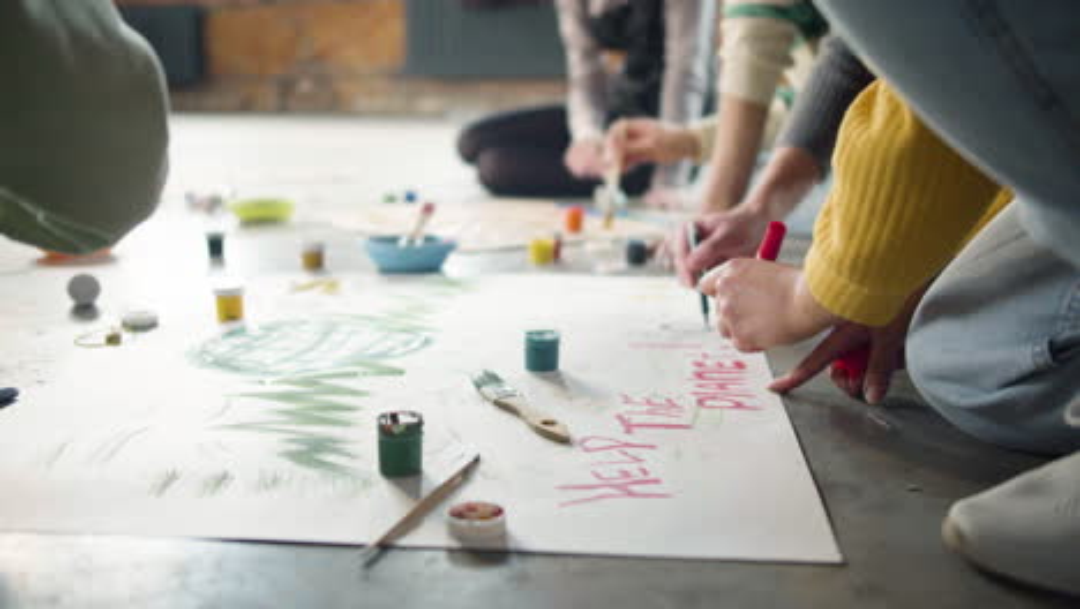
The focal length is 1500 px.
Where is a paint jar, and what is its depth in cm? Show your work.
Location: (400, 444)
Endpoints: (400, 476), (402, 411)
Apparent span = √((402 - 400)² + (476 - 411)²) = 65 px
Actual span ≈ 5.0 cm
Depth = focal length × actual span / apparent span = 1500 × 5.0 / 65 = 115.4 cm
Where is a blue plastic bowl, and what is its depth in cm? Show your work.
Location: (409, 254)
Endpoints: (368, 252), (453, 250)
Apparent span = √((453 - 368)² + (252 - 250)²) = 85 px
Actual span ≈ 11.2 cm
Depth = focal length × actual span / apparent span = 1500 × 11.2 / 85 = 197.6 cm
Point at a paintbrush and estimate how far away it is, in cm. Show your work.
Location: (418, 510)
Endpoints: (361, 561), (478, 457)
Apparent span = √((478 - 361)² + (561 - 457)²) = 157 px
Actual span ≈ 11.7 cm
Depth = focal length × actual span / apparent span = 1500 × 11.7 / 157 = 111.8 cm
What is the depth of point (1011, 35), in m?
0.884
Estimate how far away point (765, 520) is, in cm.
111.8
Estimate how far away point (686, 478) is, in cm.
118.3
